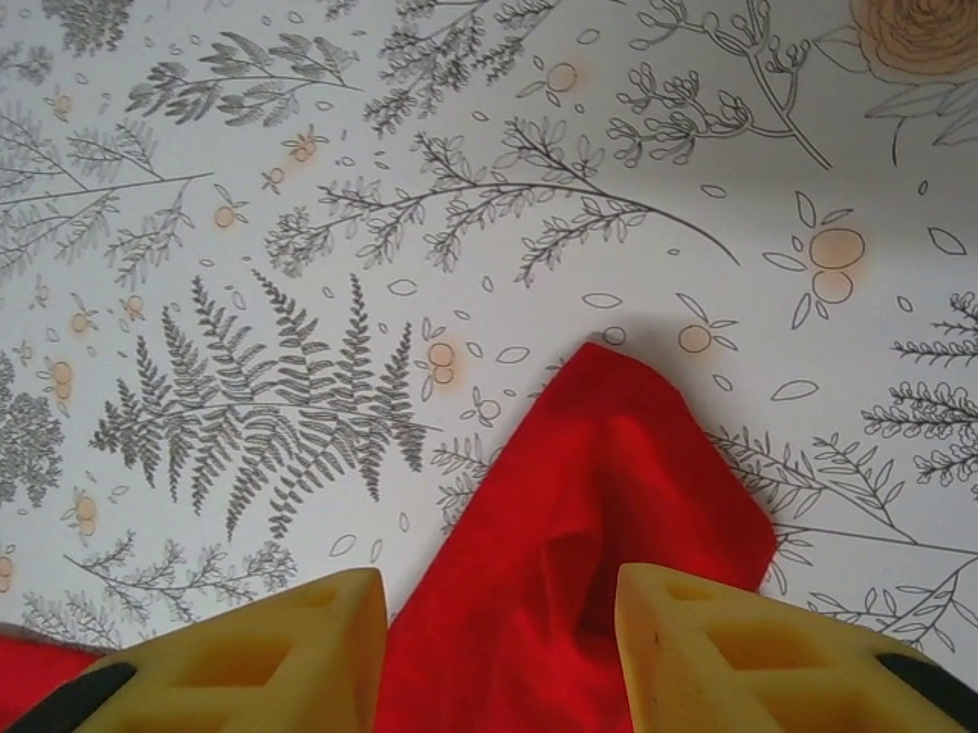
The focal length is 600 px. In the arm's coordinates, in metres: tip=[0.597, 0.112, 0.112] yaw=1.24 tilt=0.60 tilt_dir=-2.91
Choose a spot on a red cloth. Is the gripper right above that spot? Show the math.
Red cloth: pixel (608, 480)
Going straight down, the gripper lands at: (593, 508)
Error right in the picture: about 0.004 m
Error up in the picture: about 0.008 m
Picture right, in the arm's axes = (cos(yaw), sin(yaw)) = (cos(1.24), sin(1.24)) = (0.325, 0.946)
Picture up, in the arm's axes = (-sin(yaw), cos(yaw)) = (-0.946, 0.325)
Move = error right * picture right + error up * picture up = 0.004 * (0.325, 0.946) + 0.008 * (-0.946, 0.325) = (-0.006, 0.006) m
Goal = tip + move = (0.597, 0.112) + (-0.006, 0.006) = (0.591, 0.118) m
Length of the move = sqrt((-0.006)^2 + 0.006^2) = 0.008 m
Lined up (within 0.02 m)? 0.008 < 0.02, so yes
